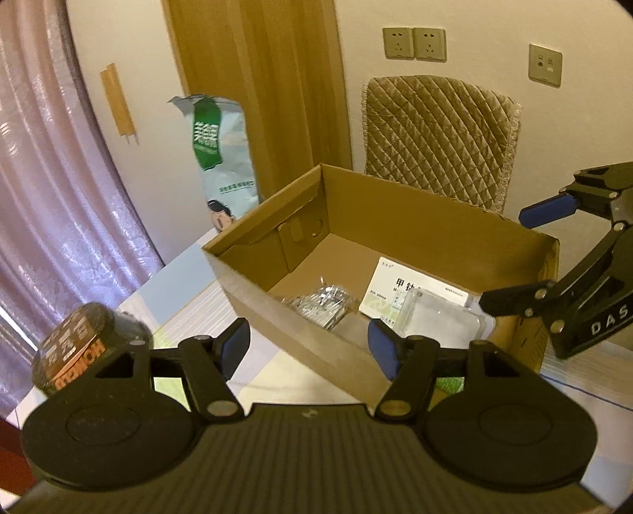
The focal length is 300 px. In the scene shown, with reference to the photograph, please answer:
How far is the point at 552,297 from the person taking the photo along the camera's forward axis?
10.5 centimetres

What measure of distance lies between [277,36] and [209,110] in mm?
354

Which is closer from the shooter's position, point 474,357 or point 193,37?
point 474,357

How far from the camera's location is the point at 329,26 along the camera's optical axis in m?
0.625

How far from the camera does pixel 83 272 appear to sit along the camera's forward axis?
1.036 m

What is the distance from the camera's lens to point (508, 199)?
667 mm

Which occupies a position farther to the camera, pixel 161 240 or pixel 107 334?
pixel 161 240

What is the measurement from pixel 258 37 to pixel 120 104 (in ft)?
1.393

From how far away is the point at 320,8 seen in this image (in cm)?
57.1

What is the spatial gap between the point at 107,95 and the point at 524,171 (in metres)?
1.146

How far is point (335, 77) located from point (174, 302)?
704mm

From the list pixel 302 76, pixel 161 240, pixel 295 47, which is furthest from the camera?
pixel 161 240

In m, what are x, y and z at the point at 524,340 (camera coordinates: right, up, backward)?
(0.207, -0.085, -0.220)

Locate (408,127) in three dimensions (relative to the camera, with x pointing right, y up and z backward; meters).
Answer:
(0.253, 0.320, -0.678)

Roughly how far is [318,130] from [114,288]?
1.164 m

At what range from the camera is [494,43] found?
44.6 cm

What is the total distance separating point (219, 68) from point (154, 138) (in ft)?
0.884

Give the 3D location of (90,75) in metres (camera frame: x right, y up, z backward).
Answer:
(-0.756, 0.611, -0.662)

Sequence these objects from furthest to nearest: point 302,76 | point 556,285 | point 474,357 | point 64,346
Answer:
point 302,76, point 64,346, point 556,285, point 474,357

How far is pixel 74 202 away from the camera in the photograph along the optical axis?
91.3 centimetres

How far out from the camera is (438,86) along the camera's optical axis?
0.573 metres

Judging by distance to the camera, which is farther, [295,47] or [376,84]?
[376,84]

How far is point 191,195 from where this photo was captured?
0.668 m
